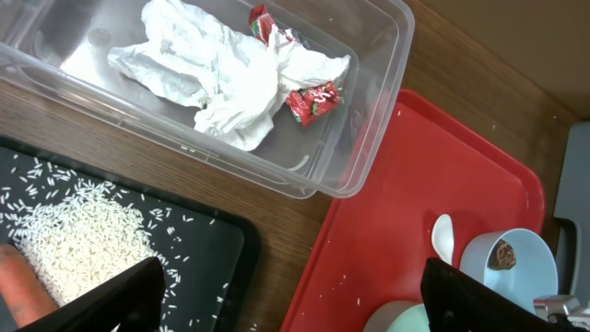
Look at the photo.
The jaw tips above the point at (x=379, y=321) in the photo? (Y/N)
Y.
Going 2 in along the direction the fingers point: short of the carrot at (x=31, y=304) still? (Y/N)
Y
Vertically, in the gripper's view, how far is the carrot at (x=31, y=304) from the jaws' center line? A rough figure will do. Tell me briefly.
5 in down relative to the gripper axis.
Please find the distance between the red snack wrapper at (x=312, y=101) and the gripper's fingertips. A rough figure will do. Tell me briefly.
About 10 in from the red snack wrapper at (x=312, y=101).
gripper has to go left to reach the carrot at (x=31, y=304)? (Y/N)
Y
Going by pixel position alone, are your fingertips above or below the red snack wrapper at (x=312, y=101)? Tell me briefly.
The fingertips appear below the red snack wrapper at (x=312, y=101) in the photo.
